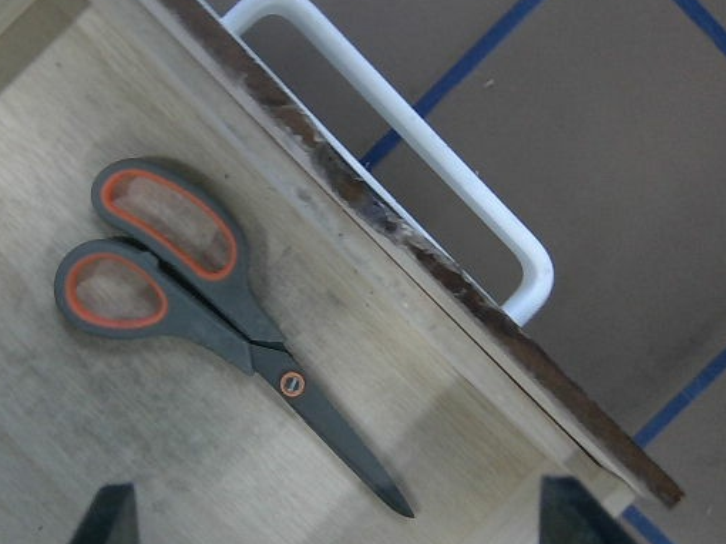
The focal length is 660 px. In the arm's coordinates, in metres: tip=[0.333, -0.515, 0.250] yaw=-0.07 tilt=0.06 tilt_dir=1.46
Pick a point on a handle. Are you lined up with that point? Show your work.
Handle: pixel (268, 2)
Where the gripper would land: (314, 376)
Gap right in the picture ≈ -0.014 m
Gap up in the picture ≈ 0.148 m
Picture right, in the arm's axes = (cos(yaw), sin(yaw)) = (cos(-0.07), sin(-0.07)) = (0.998, -0.070)
Picture up, in the arm's axes = (-sin(yaw), cos(yaw)) = (0.070, 0.998)
Move = gap right · picture right + gap up · picture up = -0.014 · (0.998, -0.070) + 0.148 · (0.070, 0.998) = (-0.004, 0.149) m
Goal = tip + move = (0.333, -0.515) + (-0.004, 0.149) = (0.329, -0.366) m
Length of the move = √((-0.004)² + 0.149²) = 0.149 m
Lined up (within 0.02 m)? 0.149 ≥ 0.02, so no
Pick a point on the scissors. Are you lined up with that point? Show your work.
Scissors: pixel (170, 279)
Where the gripper would land: (314, 376)
Gap right in the picture ≈ -0.059 m
Gap up in the picture ≈ 0.044 m
Picture right, in the arm's axes = (cos(yaw), sin(yaw)) = (cos(-0.07), sin(-0.07)) = (0.998, -0.070)
Picture up, in the arm's axes = (-sin(yaw), cos(yaw)) = (0.070, 0.998)
Move = gap right · picture right + gap up · picture up = -0.059 · (0.998, -0.070) + 0.044 · (0.070, 0.998) = (-0.056, 0.048) m
Goal = tip + move = (0.333, -0.515) + (-0.056, 0.048) = (0.277, -0.467) m
Length of the move = √((-0.056)² + 0.048²) = 0.074 m
Lined up (within 0.02 m)? 0.074 ≥ 0.02, so no
